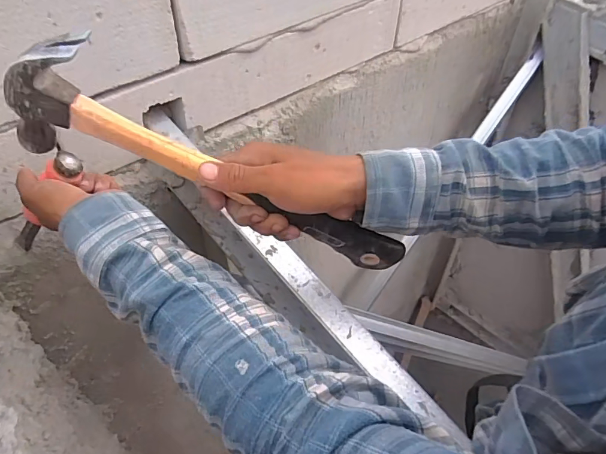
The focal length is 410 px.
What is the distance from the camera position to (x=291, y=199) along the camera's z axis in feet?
1.017

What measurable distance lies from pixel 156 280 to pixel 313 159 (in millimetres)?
149

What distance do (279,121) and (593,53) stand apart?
755 mm

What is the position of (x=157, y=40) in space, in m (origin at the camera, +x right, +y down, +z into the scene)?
(-0.171, -0.218, 0.467)

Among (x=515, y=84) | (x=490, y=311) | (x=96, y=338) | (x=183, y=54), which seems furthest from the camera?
(x=490, y=311)

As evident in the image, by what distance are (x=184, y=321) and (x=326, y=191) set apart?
139 mm

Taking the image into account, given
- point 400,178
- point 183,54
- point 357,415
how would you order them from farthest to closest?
point 183,54 → point 400,178 → point 357,415

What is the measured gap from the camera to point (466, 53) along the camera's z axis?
966mm

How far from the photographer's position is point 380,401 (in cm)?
26.3

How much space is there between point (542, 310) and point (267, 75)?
4.585 feet

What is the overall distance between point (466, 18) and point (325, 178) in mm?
794

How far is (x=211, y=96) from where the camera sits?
1.839ft

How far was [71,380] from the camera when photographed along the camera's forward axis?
2.061 feet

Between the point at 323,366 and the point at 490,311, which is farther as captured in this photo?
the point at 490,311

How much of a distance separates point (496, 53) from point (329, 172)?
3.076 ft

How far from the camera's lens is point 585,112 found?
1043 millimetres

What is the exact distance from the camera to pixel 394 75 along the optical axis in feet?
2.612

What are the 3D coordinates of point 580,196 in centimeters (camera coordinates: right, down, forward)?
(20.8, -2.3, 33.3)

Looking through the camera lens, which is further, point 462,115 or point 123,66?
point 462,115

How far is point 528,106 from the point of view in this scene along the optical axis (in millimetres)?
1163

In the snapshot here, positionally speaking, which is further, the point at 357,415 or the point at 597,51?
the point at 597,51

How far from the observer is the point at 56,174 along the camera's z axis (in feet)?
1.167

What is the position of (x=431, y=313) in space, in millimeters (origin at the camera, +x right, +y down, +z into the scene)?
(518, 353, 1740)
